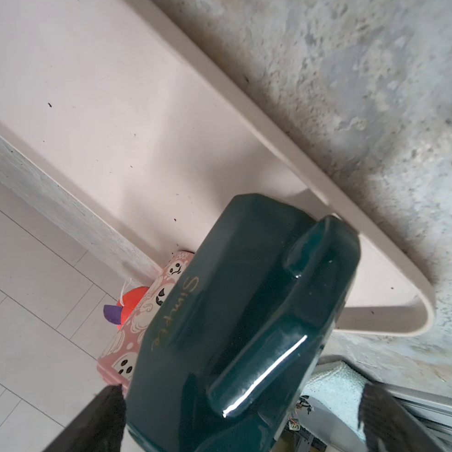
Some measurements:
* **tool tip to the mug along axis (centimeters):** 3.1
* **fingertip-to-mug lateral offset (centimeters):** left 0.1
